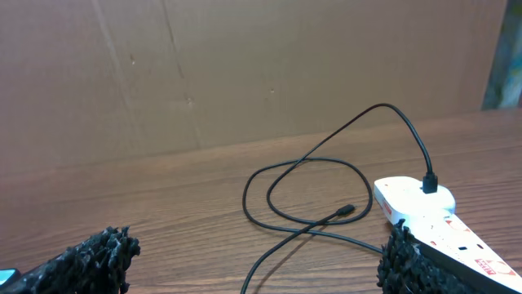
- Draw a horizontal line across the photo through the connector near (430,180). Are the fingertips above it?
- nope
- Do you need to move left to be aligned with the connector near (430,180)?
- nope
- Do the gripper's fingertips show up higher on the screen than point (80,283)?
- yep
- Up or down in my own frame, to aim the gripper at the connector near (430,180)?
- down
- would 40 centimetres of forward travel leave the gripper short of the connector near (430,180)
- nope
